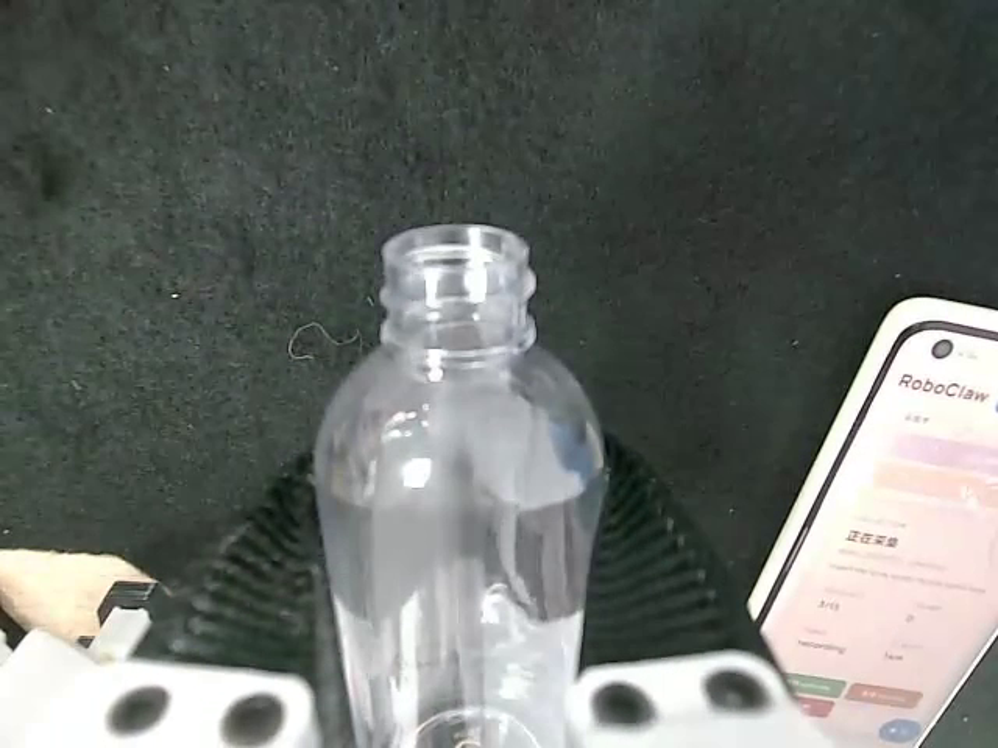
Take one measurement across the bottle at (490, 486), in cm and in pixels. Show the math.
Actual size ≈ 4.6 cm
Edges: (317, 486), (604, 486)
Apparent size = 604 - 317 = 287 px
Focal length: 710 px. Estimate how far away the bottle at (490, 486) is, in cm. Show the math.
Distance from the camera = focal length · actual size / apparent size = 710 · 4.6 / 287 = 11.4 cm
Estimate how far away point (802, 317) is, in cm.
17.0
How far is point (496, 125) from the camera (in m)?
0.15
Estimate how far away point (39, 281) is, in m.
0.17
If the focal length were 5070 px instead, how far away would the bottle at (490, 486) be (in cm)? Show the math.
Distance from the camera = focal length · actual size / apparent size = 5070 · 4.6 / 287 = 81.3 cm
